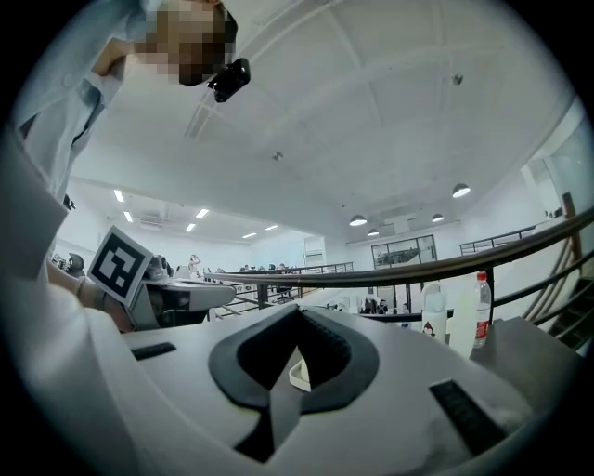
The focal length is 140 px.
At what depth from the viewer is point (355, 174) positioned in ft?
12.313

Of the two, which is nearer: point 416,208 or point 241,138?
point 241,138

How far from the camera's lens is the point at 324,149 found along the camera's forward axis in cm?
292.3

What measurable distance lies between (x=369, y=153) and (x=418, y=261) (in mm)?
5030

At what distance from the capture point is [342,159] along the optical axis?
3.232 m

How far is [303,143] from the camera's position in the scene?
275.1 centimetres

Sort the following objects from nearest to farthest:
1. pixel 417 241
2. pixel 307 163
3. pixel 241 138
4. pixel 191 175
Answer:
pixel 191 175 → pixel 241 138 → pixel 307 163 → pixel 417 241

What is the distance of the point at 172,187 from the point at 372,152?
4284 mm

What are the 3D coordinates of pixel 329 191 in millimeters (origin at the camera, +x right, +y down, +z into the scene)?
(1075, -1463, 4562)

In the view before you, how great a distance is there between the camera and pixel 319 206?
15.975 feet

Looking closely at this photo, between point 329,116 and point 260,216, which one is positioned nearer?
point 329,116

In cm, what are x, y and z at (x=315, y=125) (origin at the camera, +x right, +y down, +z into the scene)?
(35.1, -215.3, 234.3)

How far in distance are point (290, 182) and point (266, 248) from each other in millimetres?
3160

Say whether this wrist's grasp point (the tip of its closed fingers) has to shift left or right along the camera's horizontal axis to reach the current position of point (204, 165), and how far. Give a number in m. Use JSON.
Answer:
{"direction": "left", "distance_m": 1.704}

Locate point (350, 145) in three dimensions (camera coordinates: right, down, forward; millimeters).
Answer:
(1229, -2076, 2807)

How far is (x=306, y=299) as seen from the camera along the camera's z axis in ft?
12.357

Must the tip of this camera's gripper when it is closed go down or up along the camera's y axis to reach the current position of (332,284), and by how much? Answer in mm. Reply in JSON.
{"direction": "down", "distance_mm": 214}

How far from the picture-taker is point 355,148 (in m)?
2.872

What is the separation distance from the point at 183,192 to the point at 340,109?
3.115 meters

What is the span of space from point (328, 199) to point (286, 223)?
2.198m

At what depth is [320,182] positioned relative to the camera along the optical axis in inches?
161.18

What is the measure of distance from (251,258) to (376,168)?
19.690 feet

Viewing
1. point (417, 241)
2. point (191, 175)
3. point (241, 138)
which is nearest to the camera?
point (191, 175)

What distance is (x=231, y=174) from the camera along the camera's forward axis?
2564 millimetres

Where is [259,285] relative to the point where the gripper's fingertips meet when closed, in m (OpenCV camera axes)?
(-0.307, 0.367, 0.995)

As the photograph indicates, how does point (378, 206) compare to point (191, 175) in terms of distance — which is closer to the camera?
point (191, 175)

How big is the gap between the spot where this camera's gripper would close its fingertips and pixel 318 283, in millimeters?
703
